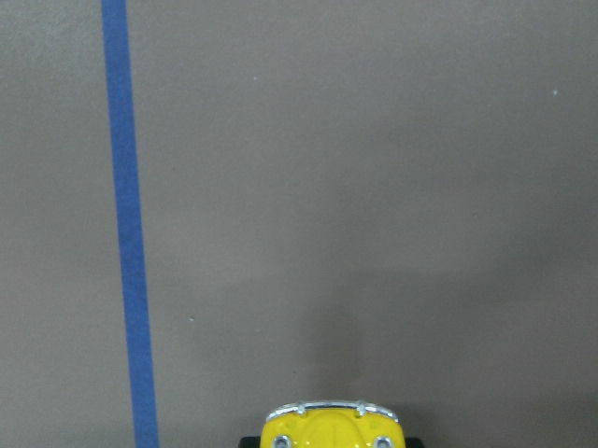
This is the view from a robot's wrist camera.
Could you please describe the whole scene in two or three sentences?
A mostly bare grey surface fills the view, with a blue stripe running from top to bottom on the left side. At the bottom edge, part of what looks like a yellow toy car with shiny silver trim is visible, with dark parts on either side of it.
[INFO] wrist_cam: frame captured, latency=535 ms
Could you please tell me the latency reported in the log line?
It was 535 ms.
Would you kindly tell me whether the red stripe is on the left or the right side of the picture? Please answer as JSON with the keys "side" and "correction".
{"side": "left", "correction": "The stripe is blue, not red."}
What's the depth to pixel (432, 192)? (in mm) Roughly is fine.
180 millimetres.
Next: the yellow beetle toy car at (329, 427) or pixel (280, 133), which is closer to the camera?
The yellow beetle toy car at (329, 427).
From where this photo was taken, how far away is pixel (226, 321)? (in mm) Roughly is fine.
186 millimetres.
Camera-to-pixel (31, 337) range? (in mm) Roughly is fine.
190 millimetres.
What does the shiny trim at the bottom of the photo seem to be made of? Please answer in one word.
Metal
